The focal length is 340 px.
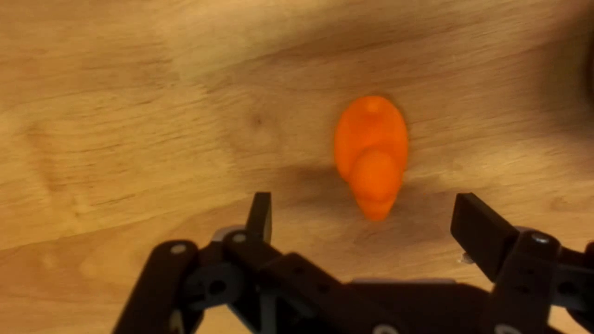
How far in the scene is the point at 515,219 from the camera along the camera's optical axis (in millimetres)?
195

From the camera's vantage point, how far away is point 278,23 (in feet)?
0.558

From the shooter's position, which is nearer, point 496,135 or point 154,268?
point 154,268

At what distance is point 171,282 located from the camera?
0.092 metres

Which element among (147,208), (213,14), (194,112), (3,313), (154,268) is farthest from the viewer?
(3,313)

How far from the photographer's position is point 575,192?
0.608ft

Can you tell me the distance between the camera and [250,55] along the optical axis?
0.582 feet

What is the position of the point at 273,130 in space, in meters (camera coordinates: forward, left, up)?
(0.191, 0.014, 0.022)

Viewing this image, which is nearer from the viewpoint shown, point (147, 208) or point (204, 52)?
point (204, 52)

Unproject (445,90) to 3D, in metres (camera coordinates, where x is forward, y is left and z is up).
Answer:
(0.173, -0.074, 0.040)

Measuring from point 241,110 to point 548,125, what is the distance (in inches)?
6.31

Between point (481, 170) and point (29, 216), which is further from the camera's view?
point (29, 216)

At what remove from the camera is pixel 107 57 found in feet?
0.611

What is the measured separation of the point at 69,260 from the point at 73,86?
13.0 centimetres

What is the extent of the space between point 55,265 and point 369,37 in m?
0.265

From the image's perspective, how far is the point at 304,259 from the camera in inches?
3.80

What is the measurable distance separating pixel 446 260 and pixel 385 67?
12.4 cm

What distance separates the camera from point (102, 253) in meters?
0.240

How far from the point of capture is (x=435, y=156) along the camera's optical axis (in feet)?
0.612

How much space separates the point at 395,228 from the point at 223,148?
0.372 ft

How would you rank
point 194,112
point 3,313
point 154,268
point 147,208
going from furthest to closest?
point 3,313
point 147,208
point 194,112
point 154,268

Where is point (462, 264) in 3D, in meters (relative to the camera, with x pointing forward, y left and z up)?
(0.211, -0.101, -0.059)

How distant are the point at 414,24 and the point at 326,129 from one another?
2.63 inches
